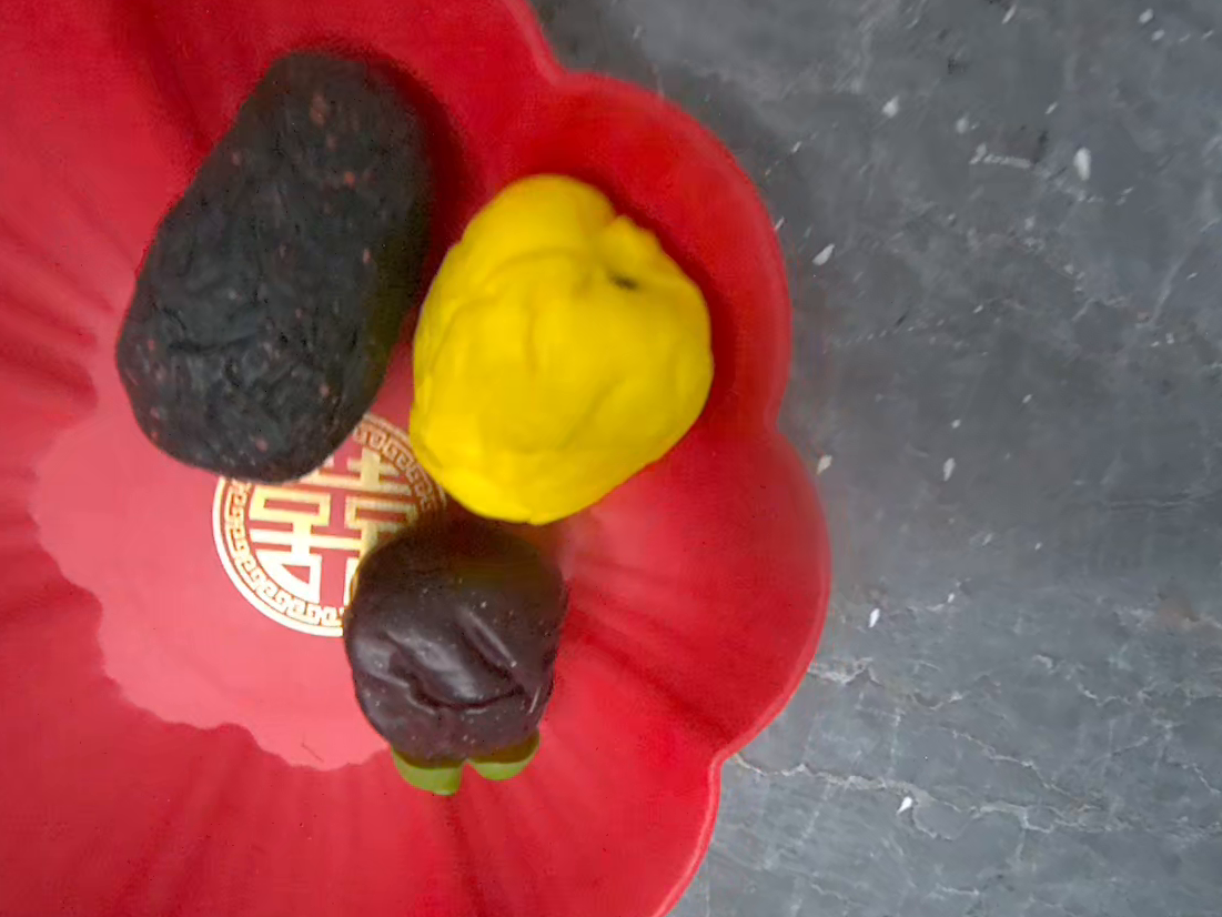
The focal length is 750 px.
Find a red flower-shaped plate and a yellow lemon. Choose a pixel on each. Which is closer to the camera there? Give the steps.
Red flower-shaped plate: pixel (18, 748), depth ≈ 18.7 cm
Yellow lemon: pixel (565, 318), depth ≈ 14.5 cm
Depths: 14.5 < 18.7
Closer to the camera: yellow lemon
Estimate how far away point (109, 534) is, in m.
0.193
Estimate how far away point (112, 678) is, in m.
0.202
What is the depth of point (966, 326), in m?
0.258
